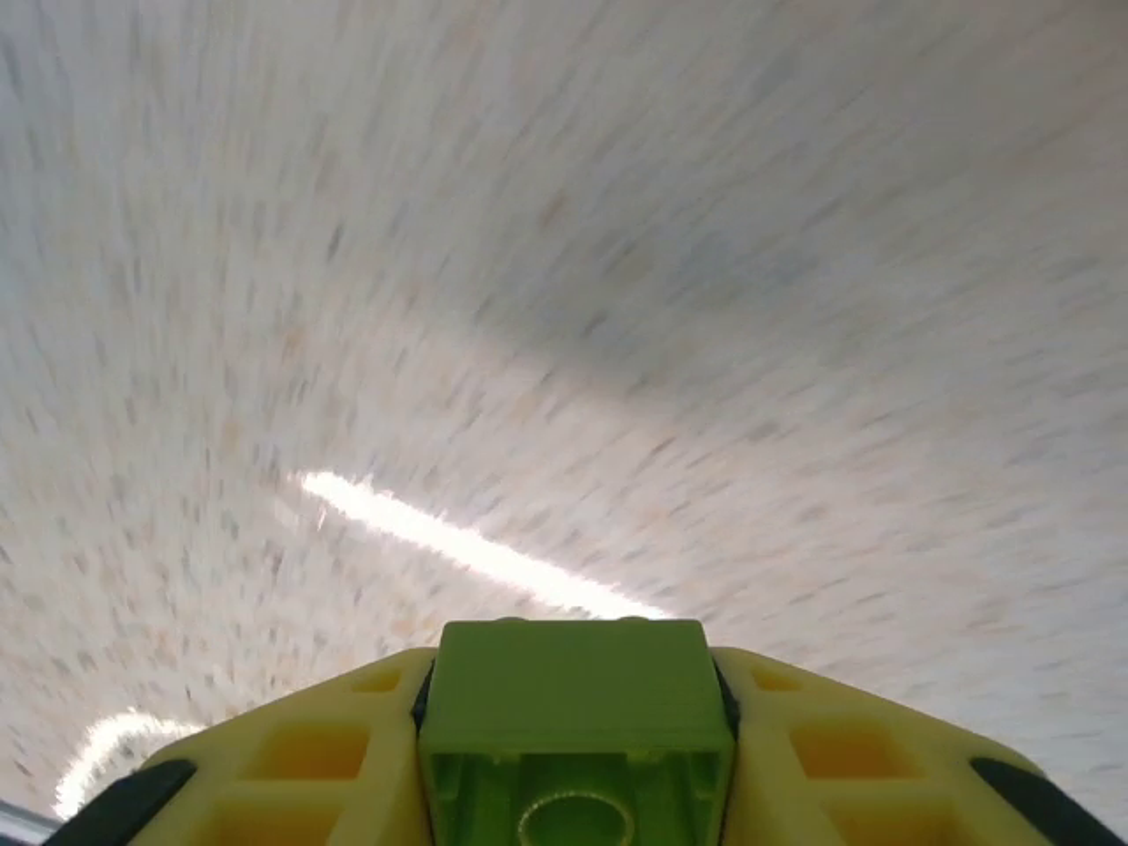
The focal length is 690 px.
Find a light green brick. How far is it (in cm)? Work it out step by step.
Pixel: (568, 707)
Edge pixels: (420, 732), (732, 732)
Apparent span = 732 - 420 = 312 px
True span ≈ 3.3 cm
Depth = focal length × true span / apparent span = 690 × 3.3 / 312 = 7.3 cm
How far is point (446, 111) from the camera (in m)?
0.141
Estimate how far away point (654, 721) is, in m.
0.074
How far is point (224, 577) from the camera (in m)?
0.173
